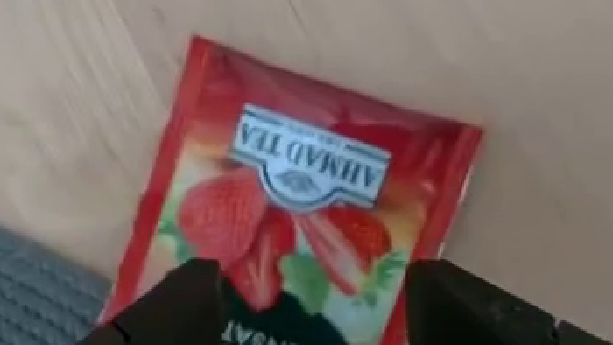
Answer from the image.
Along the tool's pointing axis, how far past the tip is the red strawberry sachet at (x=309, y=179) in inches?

0.5 in

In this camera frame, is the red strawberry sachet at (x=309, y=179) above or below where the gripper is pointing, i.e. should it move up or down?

up

